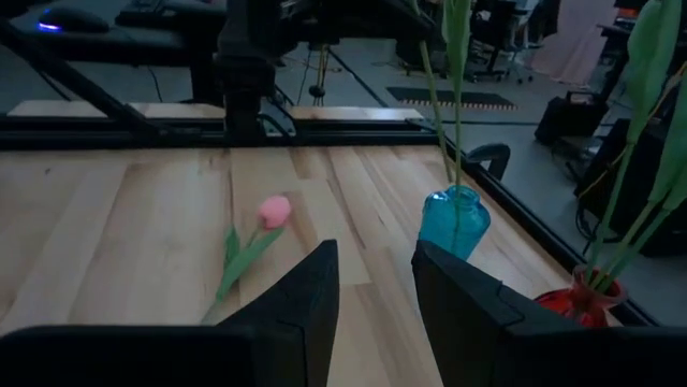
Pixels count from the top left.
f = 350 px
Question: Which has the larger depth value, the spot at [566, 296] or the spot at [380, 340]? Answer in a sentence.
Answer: Between the spot at [566, 296] and the spot at [380, 340], the one lying at greater depth is the spot at [380, 340].

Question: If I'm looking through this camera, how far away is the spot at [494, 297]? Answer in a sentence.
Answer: The distance between the lens and the spot at [494, 297] is 0.068 m.

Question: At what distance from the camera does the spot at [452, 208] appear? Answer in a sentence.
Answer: The range from the camera to the spot at [452, 208] is 0.353 m.

